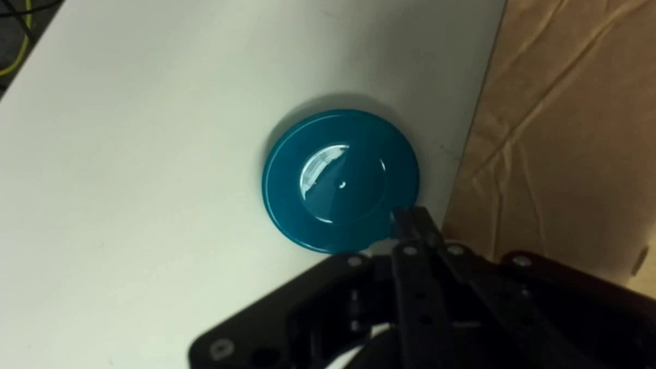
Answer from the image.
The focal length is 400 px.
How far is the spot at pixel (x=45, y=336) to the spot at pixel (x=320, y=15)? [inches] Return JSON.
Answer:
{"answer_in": 11.8}
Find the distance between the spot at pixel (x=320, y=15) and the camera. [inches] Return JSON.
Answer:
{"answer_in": 8.8}
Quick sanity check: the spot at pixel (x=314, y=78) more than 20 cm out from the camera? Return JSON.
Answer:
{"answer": true}
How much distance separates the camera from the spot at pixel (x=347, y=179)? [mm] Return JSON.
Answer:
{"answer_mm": 254}
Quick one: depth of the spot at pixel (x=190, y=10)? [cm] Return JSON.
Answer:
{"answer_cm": 22.0}
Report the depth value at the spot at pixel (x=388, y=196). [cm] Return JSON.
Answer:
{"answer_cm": 25.9}
